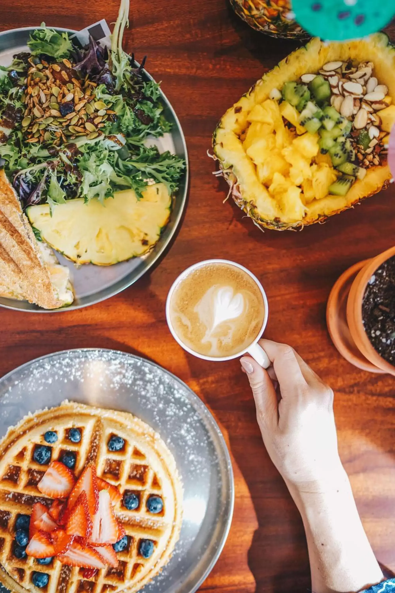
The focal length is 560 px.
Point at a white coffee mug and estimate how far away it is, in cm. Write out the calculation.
Location: (252, 347)
Endpoints: (181, 273), (269, 366)
Apparent size = √((269 - 181)² + (366 - 273)²) = 128 px
Real size ≈ 11.1 cm
Distance = focal length × real size / apparent size = 560 × 11.1 / 128 = 48.6 cm
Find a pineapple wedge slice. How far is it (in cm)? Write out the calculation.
Location: (105, 226)
Endpoints: (41, 234), (169, 216)
Apparent size = √((169 - 41)² + (234 - 216)²) = 129 px
Real size ≈ 11.3 cm
Distance = focal length × real size / apparent size = 560 × 11.3 / 129 = 49.1 cm
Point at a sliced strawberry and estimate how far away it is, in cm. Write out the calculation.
Location: (87, 488)
Endpoints: (90, 463), (90, 516)
Apparent size = 516 - 463 = 53 px
Real size ≈ 4.7 cm
Distance = focal length × real size / apparent size = 560 × 4.7 / 53 = 49.7 cm
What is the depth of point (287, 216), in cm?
43.3
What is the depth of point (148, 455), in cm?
51.3
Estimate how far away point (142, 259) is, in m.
0.51
